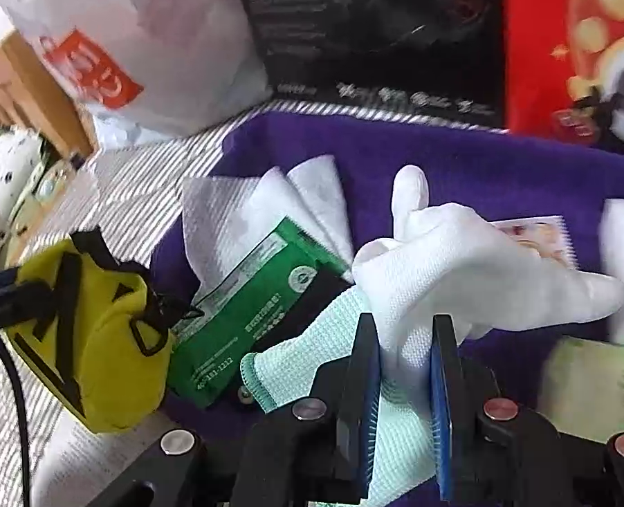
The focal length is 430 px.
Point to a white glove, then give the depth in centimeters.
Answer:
(465, 274), 11.3 centimeters

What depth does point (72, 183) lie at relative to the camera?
0.427 meters

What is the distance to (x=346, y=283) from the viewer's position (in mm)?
231

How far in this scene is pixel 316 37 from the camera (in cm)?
29.1

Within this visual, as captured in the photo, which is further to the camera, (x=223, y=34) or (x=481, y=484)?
(x=223, y=34)

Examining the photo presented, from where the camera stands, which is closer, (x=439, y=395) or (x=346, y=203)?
(x=439, y=395)

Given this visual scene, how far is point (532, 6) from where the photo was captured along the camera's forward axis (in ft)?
0.589

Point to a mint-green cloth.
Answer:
(389, 440)

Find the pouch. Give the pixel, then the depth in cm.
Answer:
[99,344], 15.1 cm

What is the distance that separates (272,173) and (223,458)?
0.219 metres

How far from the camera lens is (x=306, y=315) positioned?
227mm

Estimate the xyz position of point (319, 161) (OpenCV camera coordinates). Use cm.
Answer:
(0.4, -6.1, 27.8)

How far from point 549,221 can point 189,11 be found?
310mm

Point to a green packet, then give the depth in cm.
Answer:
(251, 302), 24.4 cm

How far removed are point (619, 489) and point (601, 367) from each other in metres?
0.113

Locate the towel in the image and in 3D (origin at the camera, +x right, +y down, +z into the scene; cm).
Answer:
(465, 170), at (9.3, -5.0, 24.2)

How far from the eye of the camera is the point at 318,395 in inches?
3.51

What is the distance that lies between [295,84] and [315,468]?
330mm

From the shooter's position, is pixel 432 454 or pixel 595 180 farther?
pixel 595 180

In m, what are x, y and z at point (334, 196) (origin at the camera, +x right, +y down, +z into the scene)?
(0.014, -0.036, 0.265)

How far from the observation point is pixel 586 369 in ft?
0.467

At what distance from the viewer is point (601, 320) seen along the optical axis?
0.544 feet
